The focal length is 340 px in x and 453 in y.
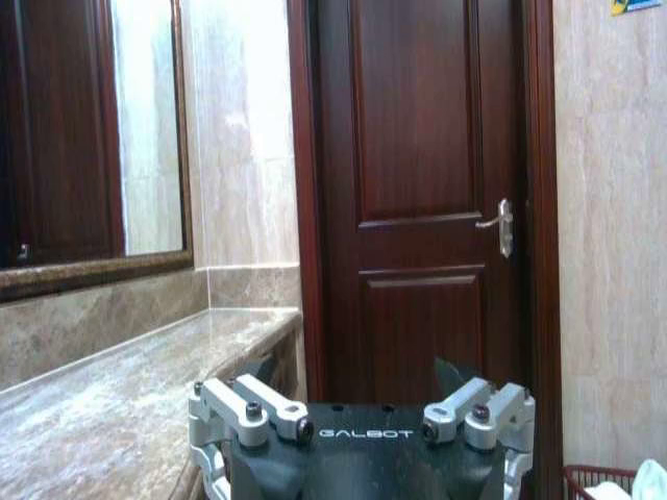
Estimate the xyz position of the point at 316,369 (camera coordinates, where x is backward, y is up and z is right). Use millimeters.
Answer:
(-1173, -299, -77)

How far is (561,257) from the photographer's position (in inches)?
39.90

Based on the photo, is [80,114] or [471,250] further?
[80,114]

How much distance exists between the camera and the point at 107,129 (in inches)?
52.04

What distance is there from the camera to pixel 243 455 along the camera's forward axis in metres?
0.115

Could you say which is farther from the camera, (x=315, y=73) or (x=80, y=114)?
(x=80, y=114)

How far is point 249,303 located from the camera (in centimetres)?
122.0

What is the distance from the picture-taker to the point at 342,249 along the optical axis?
125.4 centimetres

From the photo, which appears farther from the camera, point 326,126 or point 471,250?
point 326,126

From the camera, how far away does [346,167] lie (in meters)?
1.244

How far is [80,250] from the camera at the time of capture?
1415 mm

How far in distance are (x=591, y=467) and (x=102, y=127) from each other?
6.380ft

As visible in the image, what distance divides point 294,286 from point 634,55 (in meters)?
1.143

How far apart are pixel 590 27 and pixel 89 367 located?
4.823 ft

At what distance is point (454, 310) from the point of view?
1.178 meters

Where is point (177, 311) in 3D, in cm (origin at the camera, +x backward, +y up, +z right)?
(-108.8, -14.0, -51.9)

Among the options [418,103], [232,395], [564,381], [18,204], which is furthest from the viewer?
[18,204]

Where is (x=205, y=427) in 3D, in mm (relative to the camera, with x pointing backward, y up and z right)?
(-155, -60, -61)

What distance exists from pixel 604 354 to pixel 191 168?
1.420 m

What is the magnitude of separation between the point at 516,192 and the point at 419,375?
574 millimetres

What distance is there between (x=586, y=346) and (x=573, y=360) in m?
0.048

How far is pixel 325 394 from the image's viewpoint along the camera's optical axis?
119.3 centimetres

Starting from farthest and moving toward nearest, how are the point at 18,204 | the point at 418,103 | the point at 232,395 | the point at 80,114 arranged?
the point at 18,204 → the point at 80,114 → the point at 418,103 → the point at 232,395
